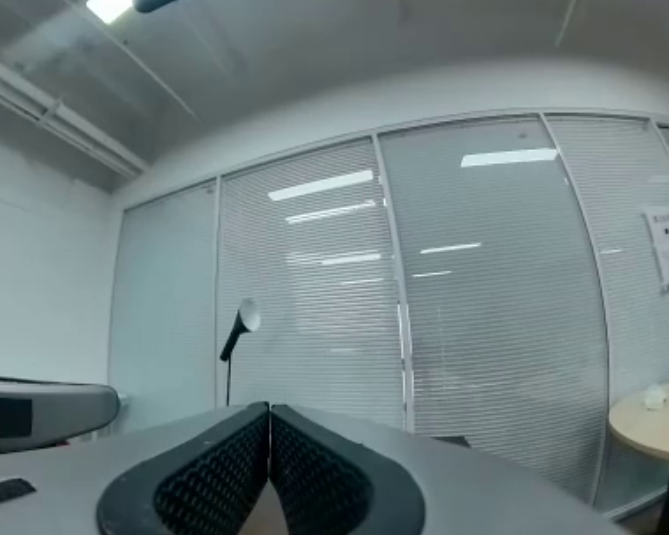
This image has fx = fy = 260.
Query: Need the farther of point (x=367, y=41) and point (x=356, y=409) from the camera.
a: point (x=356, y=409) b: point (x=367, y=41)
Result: b
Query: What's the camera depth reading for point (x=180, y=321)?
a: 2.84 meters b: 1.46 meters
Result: b
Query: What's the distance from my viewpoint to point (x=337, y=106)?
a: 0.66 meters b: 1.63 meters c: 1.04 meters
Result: b
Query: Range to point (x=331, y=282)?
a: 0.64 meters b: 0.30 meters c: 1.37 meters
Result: c
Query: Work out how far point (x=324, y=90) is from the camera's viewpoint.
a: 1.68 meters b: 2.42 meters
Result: a
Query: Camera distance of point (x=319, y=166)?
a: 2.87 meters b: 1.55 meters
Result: b
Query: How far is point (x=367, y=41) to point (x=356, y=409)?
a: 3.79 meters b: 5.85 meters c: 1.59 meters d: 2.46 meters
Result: d
